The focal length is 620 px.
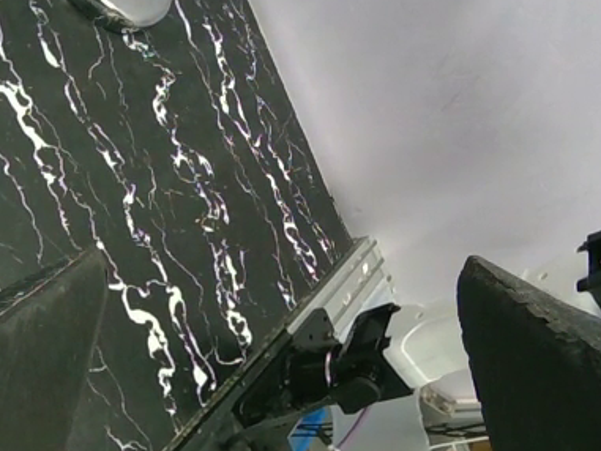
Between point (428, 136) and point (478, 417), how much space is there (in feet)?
1.34

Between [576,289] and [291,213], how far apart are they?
36.4cm

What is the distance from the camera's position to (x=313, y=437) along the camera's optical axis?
693 millimetres

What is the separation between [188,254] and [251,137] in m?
0.19

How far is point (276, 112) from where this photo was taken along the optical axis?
783 mm

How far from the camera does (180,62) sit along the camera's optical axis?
25.42 inches

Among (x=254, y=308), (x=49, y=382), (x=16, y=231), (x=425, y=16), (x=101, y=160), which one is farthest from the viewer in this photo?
(x=425, y=16)

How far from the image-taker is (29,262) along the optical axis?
455mm

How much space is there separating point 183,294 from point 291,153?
0.28 metres

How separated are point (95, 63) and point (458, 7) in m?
0.43

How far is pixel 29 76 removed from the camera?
48.7cm

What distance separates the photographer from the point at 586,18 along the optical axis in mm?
674

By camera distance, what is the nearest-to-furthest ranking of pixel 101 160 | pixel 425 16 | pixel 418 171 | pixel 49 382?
pixel 49 382
pixel 101 160
pixel 425 16
pixel 418 171

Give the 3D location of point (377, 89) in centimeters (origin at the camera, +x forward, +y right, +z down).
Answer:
(80.2, 10.1, -17.9)

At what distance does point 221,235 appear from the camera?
0.64 m

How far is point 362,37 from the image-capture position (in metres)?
0.79

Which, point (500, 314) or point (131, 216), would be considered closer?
point (500, 314)

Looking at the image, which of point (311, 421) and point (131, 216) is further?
point (311, 421)

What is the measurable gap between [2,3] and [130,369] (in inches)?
12.38

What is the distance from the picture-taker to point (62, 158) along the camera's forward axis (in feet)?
1.63

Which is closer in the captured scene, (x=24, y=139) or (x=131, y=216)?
(x=24, y=139)

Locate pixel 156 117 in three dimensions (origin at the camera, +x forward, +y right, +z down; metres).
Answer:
(0.600, -0.141, -0.107)

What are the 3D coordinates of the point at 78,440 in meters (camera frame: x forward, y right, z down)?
(0.460, -0.164, 0.158)
